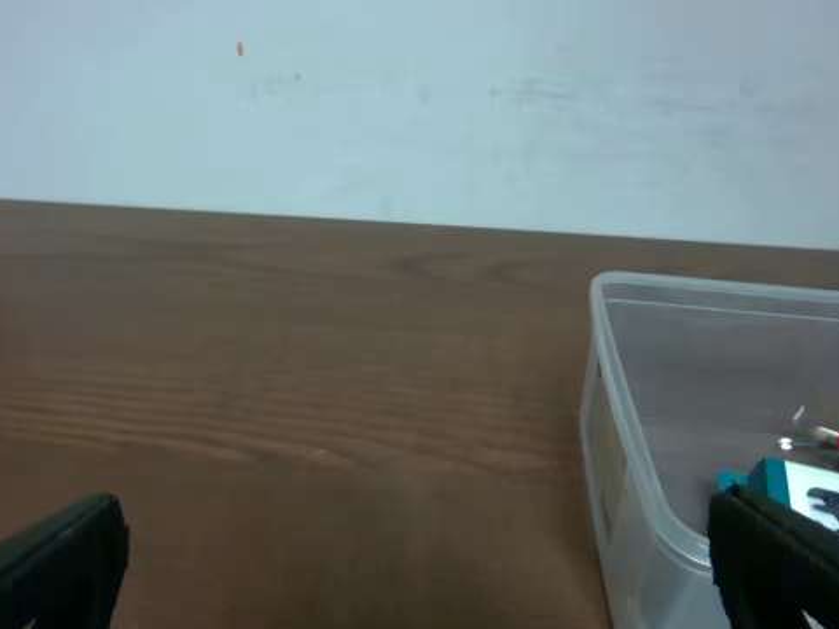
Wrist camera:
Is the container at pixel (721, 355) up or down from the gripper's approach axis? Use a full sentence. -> For pointing at the container at pixel (721, 355), the required vertical shift in the gripper's frame is down.
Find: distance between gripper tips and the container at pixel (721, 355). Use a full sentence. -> The gap between the jaw tips and the container at pixel (721, 355) is about 31.2 cm.
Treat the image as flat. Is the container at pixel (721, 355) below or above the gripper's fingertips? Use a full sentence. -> In the image, the container at pixel (721, 355) is above the gripper's fingertips.
